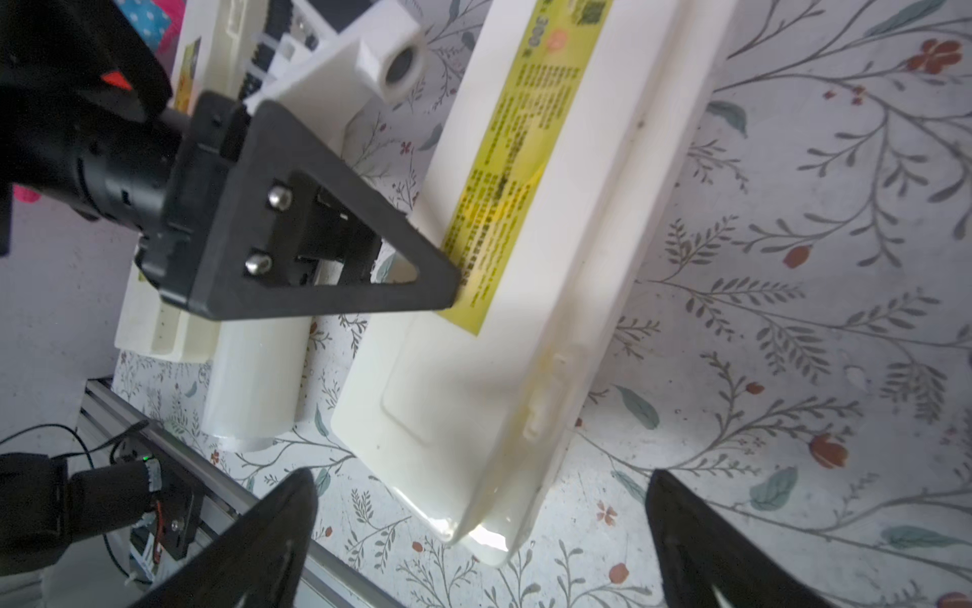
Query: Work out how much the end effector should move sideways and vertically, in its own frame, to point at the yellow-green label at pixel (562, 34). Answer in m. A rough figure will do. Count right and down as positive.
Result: +0.03, -0.11
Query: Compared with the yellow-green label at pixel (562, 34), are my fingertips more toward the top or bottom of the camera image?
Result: bottom
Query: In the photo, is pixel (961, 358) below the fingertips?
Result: no
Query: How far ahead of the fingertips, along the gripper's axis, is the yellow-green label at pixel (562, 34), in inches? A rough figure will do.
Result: 4
